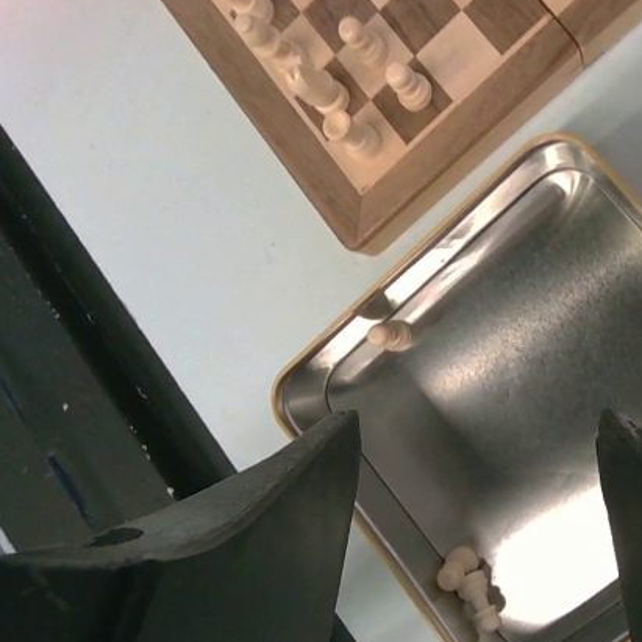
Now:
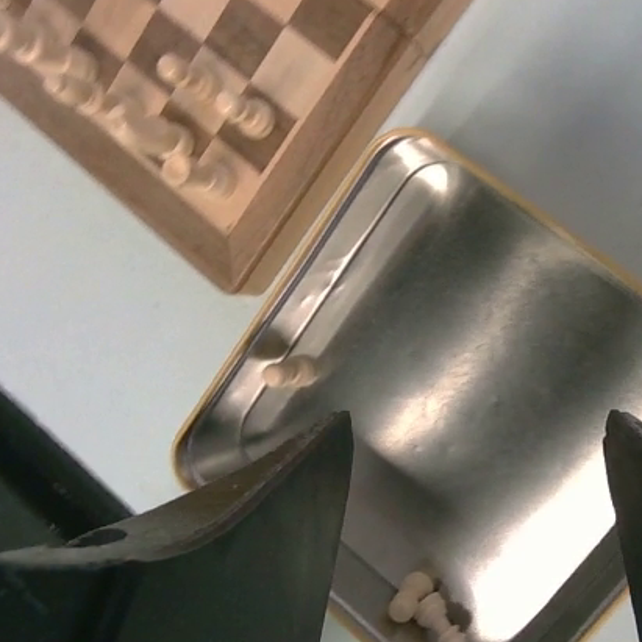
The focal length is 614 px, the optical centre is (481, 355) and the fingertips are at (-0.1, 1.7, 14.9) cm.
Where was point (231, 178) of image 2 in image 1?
[378, 142]
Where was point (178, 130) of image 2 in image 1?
[339, 87]
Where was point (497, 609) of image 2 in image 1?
[528, 600]
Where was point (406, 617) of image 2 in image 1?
[451, 587]
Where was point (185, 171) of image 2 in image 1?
[344, 128]
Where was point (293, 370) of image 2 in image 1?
[394, 334]
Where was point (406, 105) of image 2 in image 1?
[557, 106]
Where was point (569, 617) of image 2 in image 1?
[600, 624]
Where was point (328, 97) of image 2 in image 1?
[487, 86]
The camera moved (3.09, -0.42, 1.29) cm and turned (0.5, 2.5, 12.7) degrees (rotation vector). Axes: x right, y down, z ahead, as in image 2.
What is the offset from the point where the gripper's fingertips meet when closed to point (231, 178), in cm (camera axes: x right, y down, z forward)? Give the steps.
Match in image 1: (378, 142)
Lens distortion: small
Corrected for the turn = (378, 142) rotated by (-0.5, -2.5, -12.7) degrees = (307, 177)
Parallax in x = 307 - 231 = 76 px
Pixels from centre = 307 - 481 = -174 px
Depth = (focal length * move right - pixels from centre * move ahead) / parallax = (614 * 3.09 - (-174) * 1.29) / 76 = (1897.26 - (-224.46)) / 76 = 2121.72 / 76 = 27.9 cm
Right of the camera ~ -11.5 cm
Down from the camera ~ -8.1 cm
Offset = (right, down, depth) - fingertips = (-11.5, -8.1, 27.9) - (-0.1, 1.7, 14.9) = (-11.4, -9.8, 13.0) cm
Would the fingertips close on that exact spot? no
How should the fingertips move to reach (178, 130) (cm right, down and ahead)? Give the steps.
Match in image 1: (339, 87)
Lens distortion: small
Corrected for the turn = (339, 87) rotated by (-0.5, -2.5, -12.7) degrees = (256, 131)
Parallax in x = 256 - 178 = 78 px
Pixels from centre = 256 - 481 = -225 px
Depth = (focal length * move right - pixels from centre * move ahead) / parallax = (614 * 3.09 - (-225) * 1.29) / 78 = (1897.26 - (-290.25)) / 78 = 2187.51 / 78 = 28.0 cm
Right of the camera ~ -14.0 cm
Down from the camera ~ -10.4 cm
Offset = (right, down, depth) - fingertips = (-14.0, -10.4, 28.0) - (-0.1, 1.7, 14.9) = (-13.9, -12.1, 13.1) cm
Would the fingertips close on that exact spot? no
